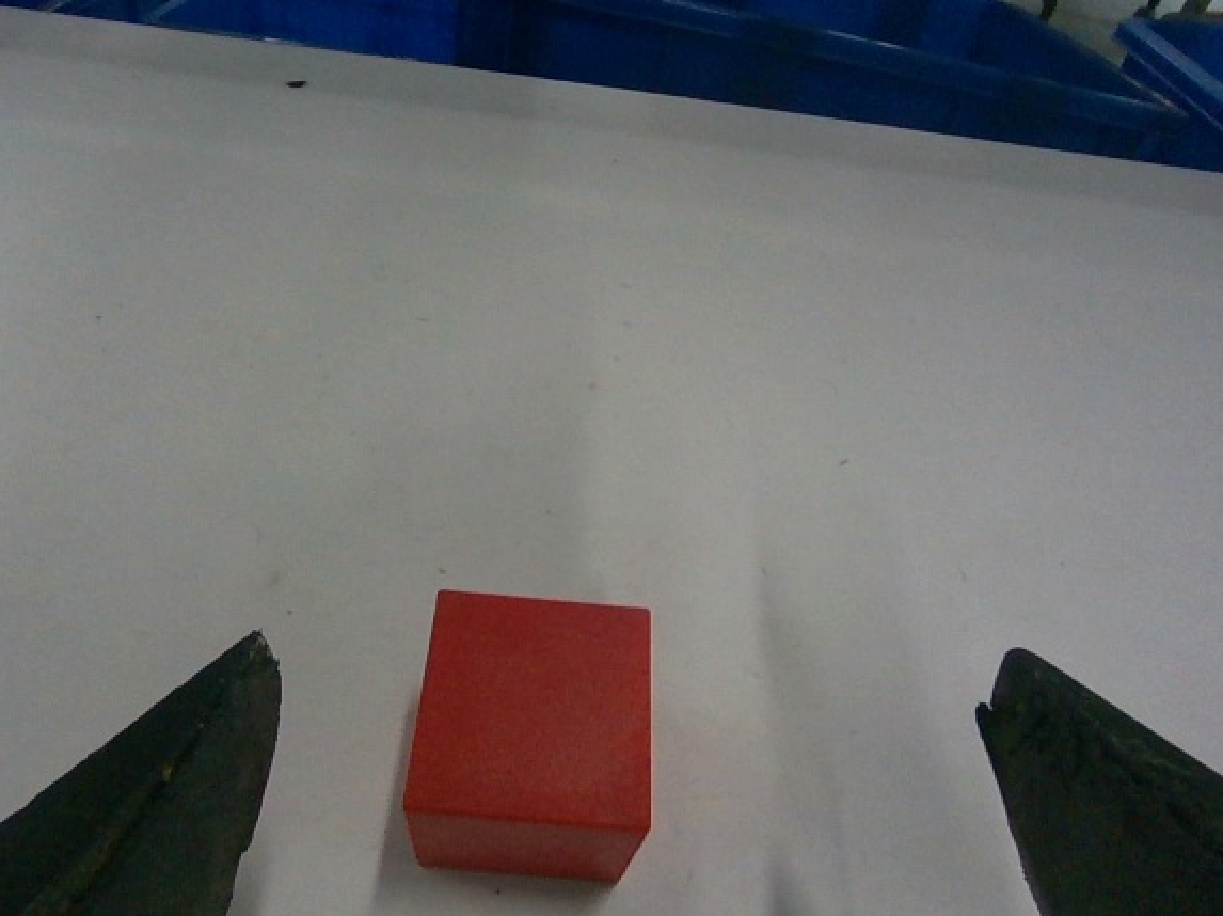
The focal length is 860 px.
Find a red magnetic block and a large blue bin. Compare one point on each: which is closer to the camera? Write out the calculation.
Red magnetic block: at (528, 771), depth ≈ 11.7 cm
Large blue bin: at (353, 3), depth ≈ 110.9 cm
Comparison: 11.7 < 110.9
Closer: red magnetic block
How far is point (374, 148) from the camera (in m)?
0.286
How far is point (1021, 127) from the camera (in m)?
0.544
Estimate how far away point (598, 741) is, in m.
0.121
